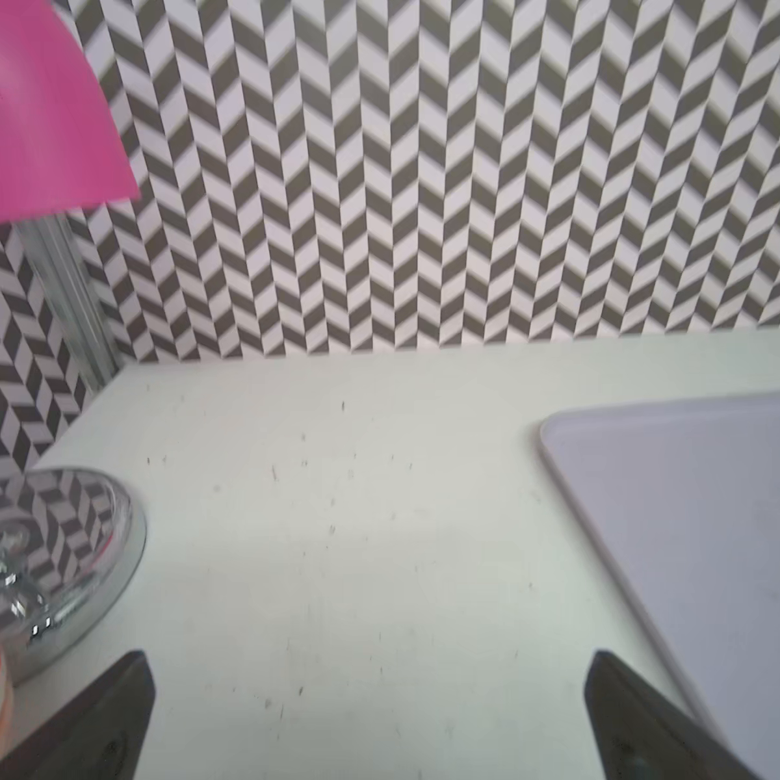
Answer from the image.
left or right of the jaws: the lilac tray at pixel <766, 540> -> Right
Compute the depth of the lilac tray at pixel <766, 540> in camera coordinates. -> Around 245 mm
